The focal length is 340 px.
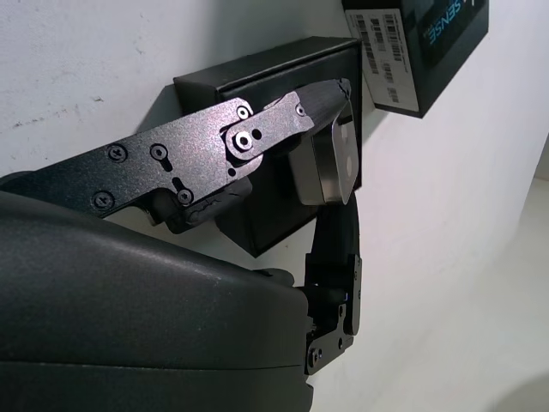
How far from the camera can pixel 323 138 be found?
131 mm

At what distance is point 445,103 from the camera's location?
0.320 meters

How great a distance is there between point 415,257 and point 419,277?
0.057 metres

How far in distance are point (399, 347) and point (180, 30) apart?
0.544m

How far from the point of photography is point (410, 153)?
313 millimetres

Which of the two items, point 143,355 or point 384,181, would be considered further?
point 384,181

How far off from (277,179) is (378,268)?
247 millimetres

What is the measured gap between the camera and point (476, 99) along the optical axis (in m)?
0.361

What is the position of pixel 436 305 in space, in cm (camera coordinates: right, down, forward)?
(26.8, 17.2, 58.2)

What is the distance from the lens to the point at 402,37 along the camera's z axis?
0.185 meters

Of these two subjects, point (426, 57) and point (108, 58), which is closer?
point (108, 58)

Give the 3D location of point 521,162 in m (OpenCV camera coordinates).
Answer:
(0.411, -0.076, 0.573)

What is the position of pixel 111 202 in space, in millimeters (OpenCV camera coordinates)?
(-36, -1, 72)

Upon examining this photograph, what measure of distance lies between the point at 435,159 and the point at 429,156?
0.051 ft

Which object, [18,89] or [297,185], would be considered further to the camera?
[297,185]

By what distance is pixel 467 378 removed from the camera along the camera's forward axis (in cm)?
81.8

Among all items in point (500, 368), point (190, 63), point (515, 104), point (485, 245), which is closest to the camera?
point (190, 63)

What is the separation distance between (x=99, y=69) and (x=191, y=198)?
0.278ft

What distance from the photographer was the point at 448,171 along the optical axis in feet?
1.270

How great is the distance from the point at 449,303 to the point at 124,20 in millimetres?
678

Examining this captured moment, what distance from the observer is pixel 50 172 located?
0.064m

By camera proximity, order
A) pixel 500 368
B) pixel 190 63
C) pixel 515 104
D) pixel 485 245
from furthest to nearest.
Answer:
pixel 500 368, pixel 485 245, pixel 515 104, pixel 190 63

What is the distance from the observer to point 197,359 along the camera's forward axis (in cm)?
6.5
